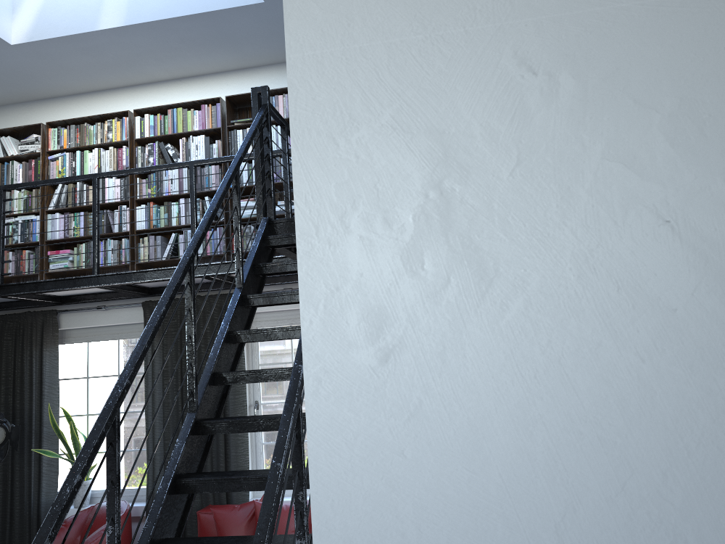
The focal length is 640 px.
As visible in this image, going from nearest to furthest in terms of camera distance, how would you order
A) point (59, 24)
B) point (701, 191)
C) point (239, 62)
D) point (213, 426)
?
point (701, 191), point (213, 426), point (59, 24), point (239, 62)

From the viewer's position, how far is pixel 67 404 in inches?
241

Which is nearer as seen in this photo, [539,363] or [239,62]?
[539,363]

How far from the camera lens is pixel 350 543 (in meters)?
0.86

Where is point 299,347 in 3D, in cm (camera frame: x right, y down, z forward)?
(-19, 23, 197)

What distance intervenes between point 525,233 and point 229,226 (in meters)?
5.04

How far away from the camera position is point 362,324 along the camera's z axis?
896 millimetres

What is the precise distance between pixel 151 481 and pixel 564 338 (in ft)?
18.1

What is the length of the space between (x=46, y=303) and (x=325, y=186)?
594 centimetres

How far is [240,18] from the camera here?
5168mm

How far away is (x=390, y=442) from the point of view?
34.3 inches

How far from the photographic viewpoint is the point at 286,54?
0.97 meters

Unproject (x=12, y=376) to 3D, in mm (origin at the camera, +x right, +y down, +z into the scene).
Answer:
(-3225, 963, 5969)

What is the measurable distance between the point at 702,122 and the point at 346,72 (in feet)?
1.63

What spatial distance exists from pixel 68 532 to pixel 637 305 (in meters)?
1.54

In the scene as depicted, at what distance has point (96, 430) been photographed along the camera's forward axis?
1.84 m

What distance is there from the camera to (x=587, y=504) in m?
0.82

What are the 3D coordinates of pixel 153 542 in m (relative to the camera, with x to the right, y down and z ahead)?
(-0.67, 0.87, 2.09)

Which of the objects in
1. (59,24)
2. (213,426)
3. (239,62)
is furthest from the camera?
(239,62)

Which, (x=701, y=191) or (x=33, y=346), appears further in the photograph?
(x=33, y=346)

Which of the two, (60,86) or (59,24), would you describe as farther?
(60,86)

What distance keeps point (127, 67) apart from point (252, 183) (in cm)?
166

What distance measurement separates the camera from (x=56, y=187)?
20.1 feet
